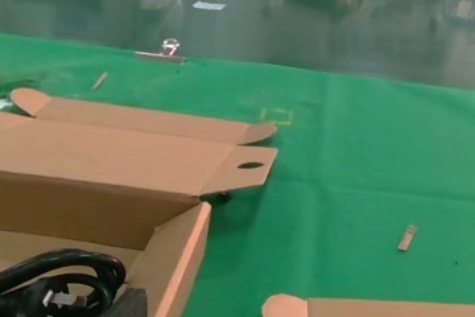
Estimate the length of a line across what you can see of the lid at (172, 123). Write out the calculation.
Physical size: about 28.9 cm
Edge pixels: (12, 100), (268, 137)
Size in pixels = sqrt((268 - 12)^2 + (137 - 100)^2) = 259 px
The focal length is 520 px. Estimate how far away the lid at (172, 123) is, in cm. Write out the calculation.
Depth = focal length * physical size / size in pixels = 520 * 28.9 / 259 = 58.0 cm
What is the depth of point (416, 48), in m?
3.067
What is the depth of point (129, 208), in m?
0.394
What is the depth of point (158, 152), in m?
0.501
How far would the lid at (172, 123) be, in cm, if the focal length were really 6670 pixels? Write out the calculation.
Depth = focal length * physical size / size in pixels = 6670 * 28.9 / 259 = 744.3 cm
